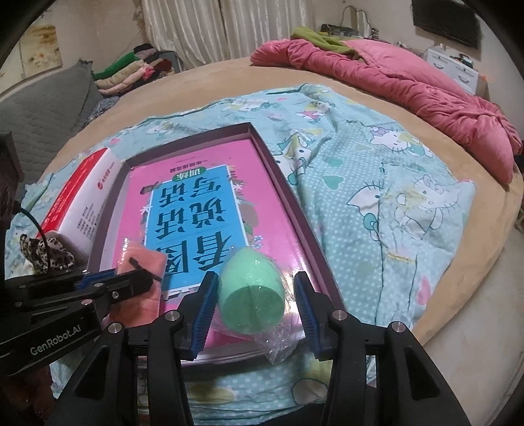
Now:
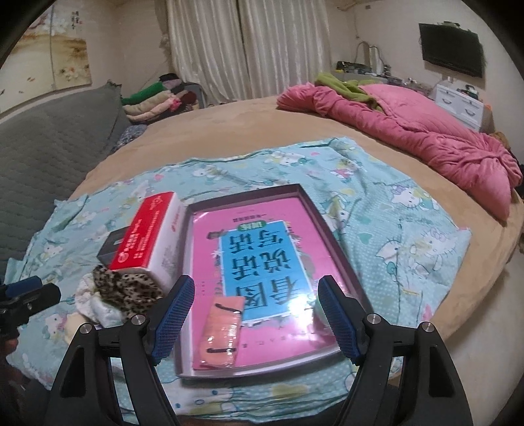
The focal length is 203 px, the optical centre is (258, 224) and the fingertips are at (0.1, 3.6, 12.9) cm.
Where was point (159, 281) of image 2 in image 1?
[73, 245]
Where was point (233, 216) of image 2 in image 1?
[172, 166]
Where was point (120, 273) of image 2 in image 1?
[39, 239]
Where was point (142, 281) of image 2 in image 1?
[53, 245]
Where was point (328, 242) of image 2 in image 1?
[279, 186]
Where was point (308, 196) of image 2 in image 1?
[259, 135]
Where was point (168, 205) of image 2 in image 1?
[97, 162]
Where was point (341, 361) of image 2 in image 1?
[286, 361]
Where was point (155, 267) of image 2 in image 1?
[66, 229]
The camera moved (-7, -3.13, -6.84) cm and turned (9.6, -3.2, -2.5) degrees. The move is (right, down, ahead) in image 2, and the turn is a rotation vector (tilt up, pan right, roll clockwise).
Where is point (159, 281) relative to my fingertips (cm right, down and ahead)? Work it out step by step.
Match in image 1: (73, 245)
Lens distortion: too large to triangulate
Depth ≈ 22.3 cm
Right of the camera ≈ -12.2 cm
Down from the camera ≈ 7.1 cm
Offset = (right, down, depth) - fingertips = (-12.2, 7.1, 22.3) - (0.1, 3.6, 12.9) = (-12.3, 3.5, 9.4) cm
Between the fingers? no
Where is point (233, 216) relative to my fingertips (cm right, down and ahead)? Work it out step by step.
Match in image 1: (172, 166)
Lens distortion: too large to triangulate
Depth ≈ 37.3 cm
Right of the camera = (x - centre x) × depth / focal length = (233 - 258) × 37.3 / 203 = -4.6 cm
Down from the camera = (y - centre y) × depth / focal length = (216 - 224) × 37.3 / 203 = -1.5 cm
Offset = (right, down, depth) - fingertips = (-4.6, -1.5, 37.3) - (0.1, 3.6, 12.9) = (-4.7, -5.1, 24.4) cm
Between the fingers? no
